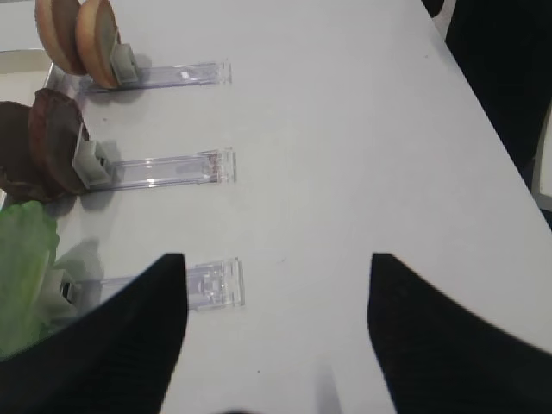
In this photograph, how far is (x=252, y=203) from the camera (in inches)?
15.41

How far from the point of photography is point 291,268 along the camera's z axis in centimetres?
35.1

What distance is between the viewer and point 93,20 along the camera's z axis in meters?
0.416

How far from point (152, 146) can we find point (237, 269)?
0.172m

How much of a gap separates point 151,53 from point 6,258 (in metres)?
0.338

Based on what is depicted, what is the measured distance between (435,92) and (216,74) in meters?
0.254

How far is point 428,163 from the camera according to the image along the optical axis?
1.373 ft

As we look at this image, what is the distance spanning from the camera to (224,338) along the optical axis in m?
0.317

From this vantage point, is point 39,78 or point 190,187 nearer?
point 190,187

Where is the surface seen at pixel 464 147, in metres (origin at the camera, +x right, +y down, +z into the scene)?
(0.189, -0.047, 0.430)

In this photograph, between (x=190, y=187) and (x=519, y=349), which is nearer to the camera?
(x=519, y=349)

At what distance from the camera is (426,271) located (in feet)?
1.146

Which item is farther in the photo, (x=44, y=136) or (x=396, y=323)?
(x=44, y=136)

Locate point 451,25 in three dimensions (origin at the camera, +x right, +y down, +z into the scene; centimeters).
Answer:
(23.2, -22.6, 57.0)

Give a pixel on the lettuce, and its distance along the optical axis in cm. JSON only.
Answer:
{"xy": [26, 260], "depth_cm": 29.3}

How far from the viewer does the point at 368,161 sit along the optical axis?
421 millimetres

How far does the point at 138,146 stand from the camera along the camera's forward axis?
0.438 meters

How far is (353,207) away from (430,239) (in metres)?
0.072
